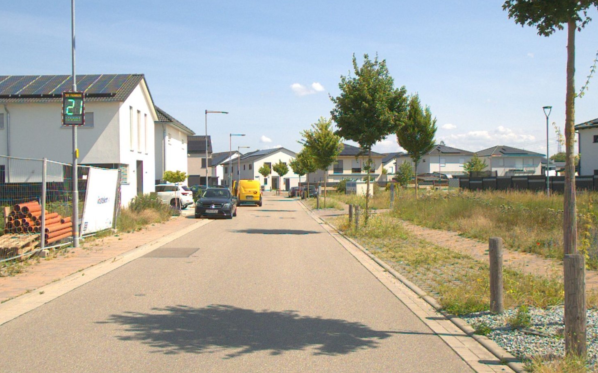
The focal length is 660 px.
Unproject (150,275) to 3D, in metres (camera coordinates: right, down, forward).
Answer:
(-2.56, 1.47, 11.30)

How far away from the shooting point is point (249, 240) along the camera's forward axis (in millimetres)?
19058

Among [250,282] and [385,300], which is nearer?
[385,300]

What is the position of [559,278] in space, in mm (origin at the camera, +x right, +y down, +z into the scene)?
(3581, 1217, 9160)

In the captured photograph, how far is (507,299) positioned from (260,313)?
3.20m

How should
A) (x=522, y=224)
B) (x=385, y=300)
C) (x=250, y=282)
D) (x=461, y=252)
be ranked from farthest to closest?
(x=522, y=224) → (x=461, y=252) → (x=250, y=282) → (x=385, y=300)

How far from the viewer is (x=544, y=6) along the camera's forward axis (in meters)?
7.10

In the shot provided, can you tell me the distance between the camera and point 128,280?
424 inches

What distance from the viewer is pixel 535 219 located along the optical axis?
18018 mm

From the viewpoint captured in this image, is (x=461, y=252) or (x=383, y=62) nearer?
(x=461, y=252)

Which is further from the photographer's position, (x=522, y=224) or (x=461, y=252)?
(x=522, y=224)

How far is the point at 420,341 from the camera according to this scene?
6.82 m

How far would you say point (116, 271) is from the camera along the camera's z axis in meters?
11.9

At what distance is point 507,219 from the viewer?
18.0 m

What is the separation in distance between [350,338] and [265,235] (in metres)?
14.1

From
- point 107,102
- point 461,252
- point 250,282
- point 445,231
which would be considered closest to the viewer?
point 250,282

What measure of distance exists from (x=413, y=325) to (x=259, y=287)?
3.36 m

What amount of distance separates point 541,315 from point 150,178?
35244mm

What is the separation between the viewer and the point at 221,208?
1237 inches

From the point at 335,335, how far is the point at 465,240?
11313mm

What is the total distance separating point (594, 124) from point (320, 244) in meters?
49.8

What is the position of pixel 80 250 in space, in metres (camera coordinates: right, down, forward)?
(-5.04, 1.42, 15.03)

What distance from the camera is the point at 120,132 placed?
33.0 metres
